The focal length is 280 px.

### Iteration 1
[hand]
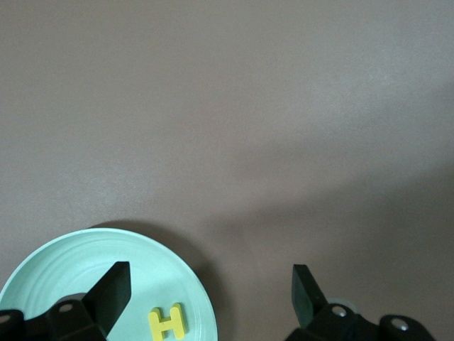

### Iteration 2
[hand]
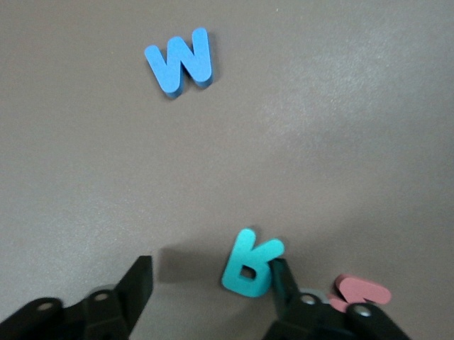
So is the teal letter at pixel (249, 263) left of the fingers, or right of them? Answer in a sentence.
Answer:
To reach the teal letter at pixel (249, 263), the hand has to go right.
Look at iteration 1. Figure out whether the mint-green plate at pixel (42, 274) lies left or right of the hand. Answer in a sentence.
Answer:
To line up with the mint-green plate at pixel (42, 274), the gripper must shift left.
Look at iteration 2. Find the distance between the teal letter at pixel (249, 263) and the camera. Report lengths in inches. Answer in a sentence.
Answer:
From the lens, the teal letter at pixel (249, 263) is about 5.7 in away.
